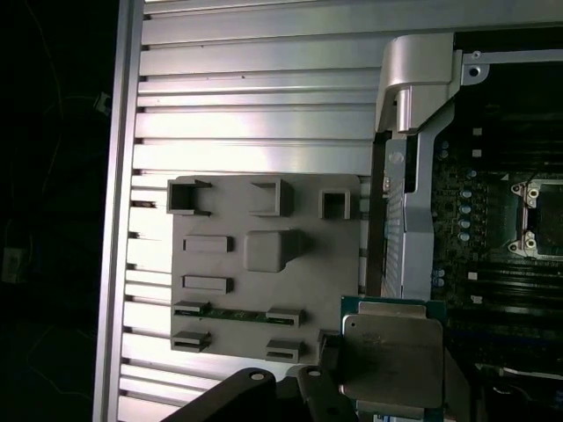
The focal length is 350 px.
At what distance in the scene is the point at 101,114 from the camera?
1.328 metres

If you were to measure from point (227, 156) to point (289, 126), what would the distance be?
2.94 inches

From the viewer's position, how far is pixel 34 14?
54.95 inches

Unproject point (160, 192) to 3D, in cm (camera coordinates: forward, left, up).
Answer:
(39.7, 13.6, 2.9)

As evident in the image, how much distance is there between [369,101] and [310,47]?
0.283ft

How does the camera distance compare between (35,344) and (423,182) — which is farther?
(35,344)

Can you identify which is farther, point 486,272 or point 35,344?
point 35,344

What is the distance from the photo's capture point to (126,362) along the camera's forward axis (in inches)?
15.68

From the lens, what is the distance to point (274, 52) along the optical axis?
1.215ft

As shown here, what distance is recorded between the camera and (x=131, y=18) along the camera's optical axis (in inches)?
16.05

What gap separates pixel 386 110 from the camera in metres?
0.247

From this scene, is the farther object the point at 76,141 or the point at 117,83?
the point at 76,141

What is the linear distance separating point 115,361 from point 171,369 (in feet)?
0.228

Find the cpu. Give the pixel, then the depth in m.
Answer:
(391,360), 0.147 m

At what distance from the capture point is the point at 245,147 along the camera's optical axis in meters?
0.374

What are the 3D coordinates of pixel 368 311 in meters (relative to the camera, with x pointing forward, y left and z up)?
(0.162, -0.041, -0.044)

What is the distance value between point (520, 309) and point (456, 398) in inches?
9.23

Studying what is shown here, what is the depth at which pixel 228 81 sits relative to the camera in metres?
0.382
